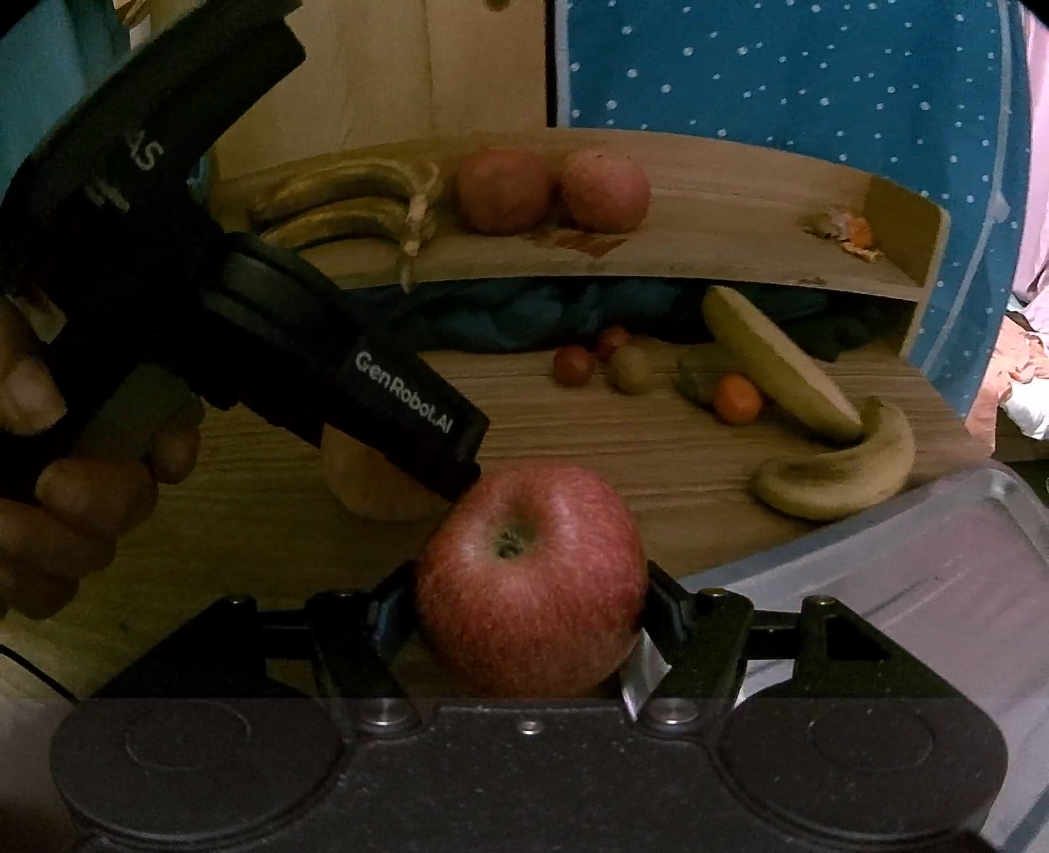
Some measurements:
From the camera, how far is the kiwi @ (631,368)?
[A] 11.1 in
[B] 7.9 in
[A] 11.1 in
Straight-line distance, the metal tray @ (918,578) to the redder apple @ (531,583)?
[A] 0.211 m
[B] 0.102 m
[A] 0.211 m
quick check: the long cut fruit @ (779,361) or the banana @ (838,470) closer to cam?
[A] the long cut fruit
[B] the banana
[B] the banana
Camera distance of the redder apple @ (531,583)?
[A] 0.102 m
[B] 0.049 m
[A] 0.102 m
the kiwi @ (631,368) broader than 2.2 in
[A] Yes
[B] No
[B] No
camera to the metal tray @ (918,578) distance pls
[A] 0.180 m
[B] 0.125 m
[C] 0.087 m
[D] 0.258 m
[A] 0.180 m
